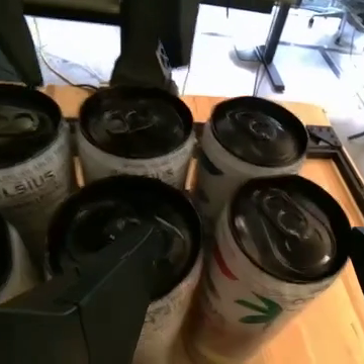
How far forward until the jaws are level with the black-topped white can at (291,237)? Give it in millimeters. 22 millimeters
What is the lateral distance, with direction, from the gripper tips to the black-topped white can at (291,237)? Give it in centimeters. 1.4 centimeters right
